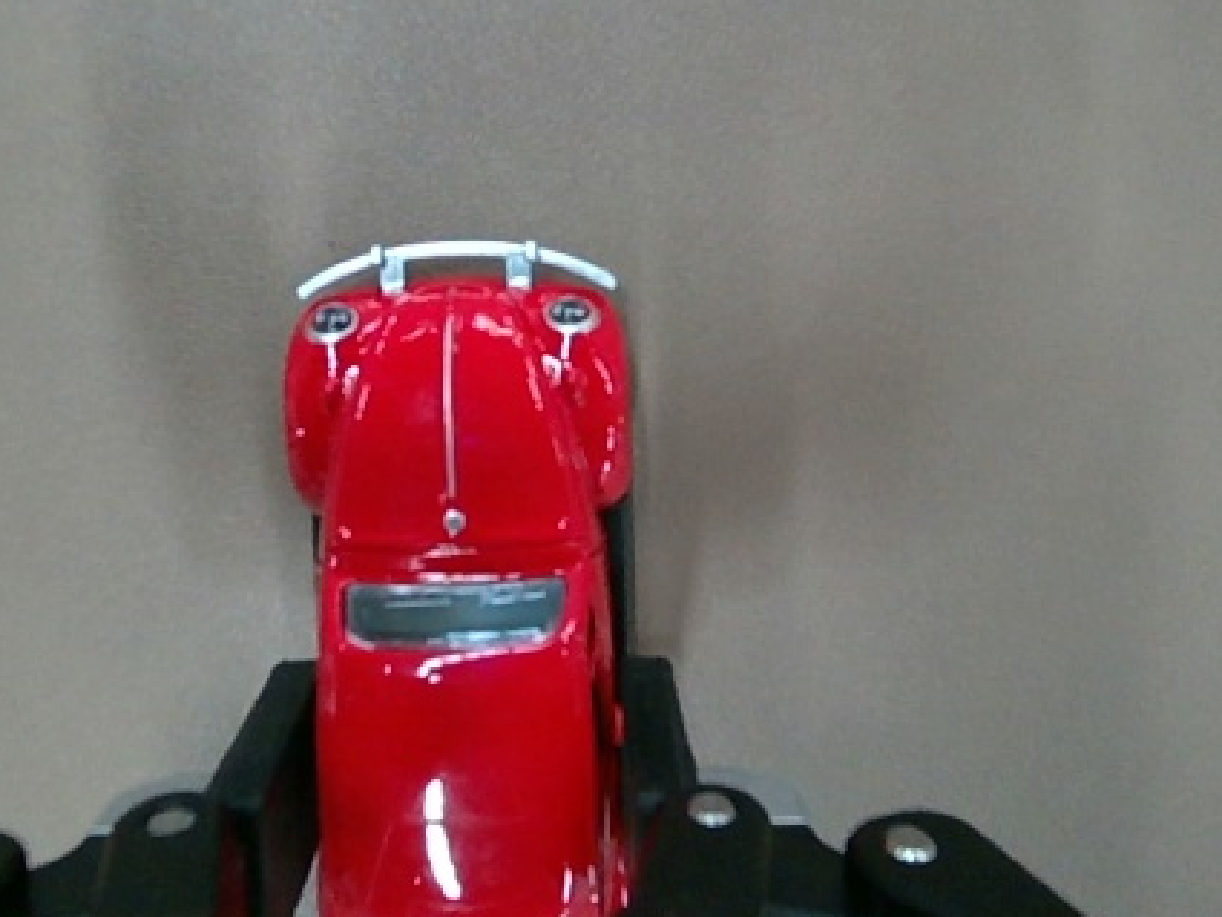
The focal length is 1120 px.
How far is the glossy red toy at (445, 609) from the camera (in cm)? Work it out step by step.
Physical span ≈ 3.7 cm
Endpoints: (320, 609), (613, 609)
Span in the image = 613 - 320 = 293 px
Distance = focal length × physical span / span in the image = 1120 × 3.7 / 293 = 14.1 cm
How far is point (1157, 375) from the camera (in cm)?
16.1
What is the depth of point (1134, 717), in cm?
16.7
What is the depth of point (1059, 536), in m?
0.164
